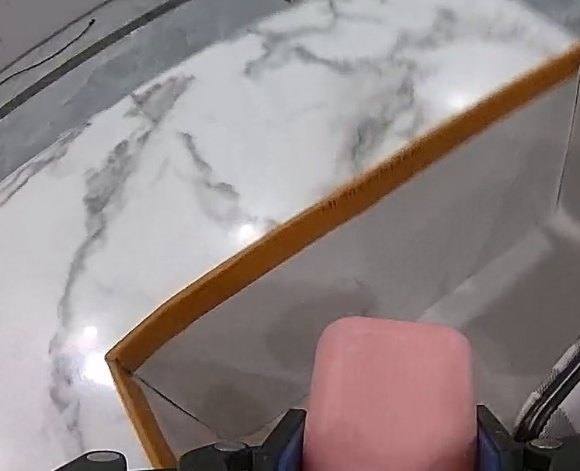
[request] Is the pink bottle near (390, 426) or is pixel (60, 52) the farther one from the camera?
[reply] pixel (60, 52)
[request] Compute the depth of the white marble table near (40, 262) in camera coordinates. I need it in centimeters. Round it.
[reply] about 37cm
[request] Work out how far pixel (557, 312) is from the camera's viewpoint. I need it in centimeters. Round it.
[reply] about 25cm
